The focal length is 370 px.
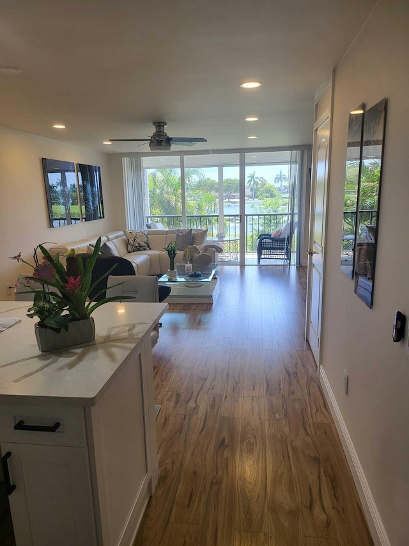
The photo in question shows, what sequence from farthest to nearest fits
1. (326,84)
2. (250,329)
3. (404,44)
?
(250,329) → (326,84) → (404,44)

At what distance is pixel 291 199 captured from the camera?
726cm

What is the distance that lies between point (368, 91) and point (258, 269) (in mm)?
5611

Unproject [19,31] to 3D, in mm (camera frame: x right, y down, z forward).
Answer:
(-933, -1219, 1870)

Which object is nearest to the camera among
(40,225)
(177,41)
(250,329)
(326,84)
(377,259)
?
(377,259)

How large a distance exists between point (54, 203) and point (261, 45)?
13.7 ft

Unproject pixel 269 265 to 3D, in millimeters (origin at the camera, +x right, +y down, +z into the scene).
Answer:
(1340, -158, 7660)

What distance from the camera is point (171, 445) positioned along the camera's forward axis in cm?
225

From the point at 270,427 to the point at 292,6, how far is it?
2311 mm

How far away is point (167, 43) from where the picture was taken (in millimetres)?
2043

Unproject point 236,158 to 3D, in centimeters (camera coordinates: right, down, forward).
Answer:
(63, -229, 743)

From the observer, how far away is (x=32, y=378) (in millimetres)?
1228

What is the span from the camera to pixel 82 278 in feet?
5.05

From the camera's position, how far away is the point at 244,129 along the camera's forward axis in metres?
5.10

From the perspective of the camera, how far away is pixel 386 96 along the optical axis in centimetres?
150

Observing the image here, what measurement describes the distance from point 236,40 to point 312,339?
8.30ft

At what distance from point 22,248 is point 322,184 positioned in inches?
147

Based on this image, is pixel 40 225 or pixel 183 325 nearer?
pixel 183 325

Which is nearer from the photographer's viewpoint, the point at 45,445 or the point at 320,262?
the point at 45,445

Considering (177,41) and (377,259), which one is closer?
(377,259)

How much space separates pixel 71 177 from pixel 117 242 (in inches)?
52.4

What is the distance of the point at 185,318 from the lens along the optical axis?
454 centimetres

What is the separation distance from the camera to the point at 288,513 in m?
1.75
